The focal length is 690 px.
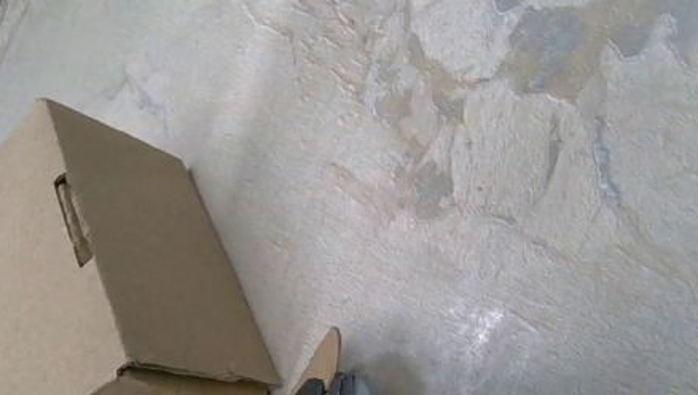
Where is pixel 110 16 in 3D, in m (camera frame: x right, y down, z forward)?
(-0.098, -0.074, 0.296)

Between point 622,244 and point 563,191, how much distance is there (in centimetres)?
1.9

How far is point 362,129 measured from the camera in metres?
0.198

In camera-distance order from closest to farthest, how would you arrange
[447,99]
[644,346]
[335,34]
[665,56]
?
1. [644,346]
2. [665,56]
3. [447,99]
4. [335,34]

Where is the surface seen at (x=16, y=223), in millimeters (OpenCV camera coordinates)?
(-88, 7, 184)

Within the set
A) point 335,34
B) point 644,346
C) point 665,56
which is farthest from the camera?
point 335,34

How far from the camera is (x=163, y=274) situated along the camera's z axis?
176 mm

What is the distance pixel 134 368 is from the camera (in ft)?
0.482

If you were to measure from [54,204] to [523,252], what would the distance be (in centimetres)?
11.8

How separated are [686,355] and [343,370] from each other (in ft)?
0.265

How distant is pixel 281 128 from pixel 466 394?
104mm

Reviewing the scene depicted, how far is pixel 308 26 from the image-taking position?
0.227m

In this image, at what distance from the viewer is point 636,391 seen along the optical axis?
0.435ft

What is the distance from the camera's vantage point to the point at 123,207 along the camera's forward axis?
18.5cm

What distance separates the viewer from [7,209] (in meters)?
0.189

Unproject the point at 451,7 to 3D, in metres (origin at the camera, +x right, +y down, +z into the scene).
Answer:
(0.029, -0.053, 0.196)

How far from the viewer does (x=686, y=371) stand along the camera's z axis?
12.9 centimetres

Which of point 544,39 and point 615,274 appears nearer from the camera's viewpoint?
point 615,274

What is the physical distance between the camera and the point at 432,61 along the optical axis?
0.633ft

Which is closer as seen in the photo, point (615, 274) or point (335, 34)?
point (615, 274)

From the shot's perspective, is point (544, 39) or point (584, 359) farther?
point (544, 39)

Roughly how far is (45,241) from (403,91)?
0.102 meters

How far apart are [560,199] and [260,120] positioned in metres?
0.104
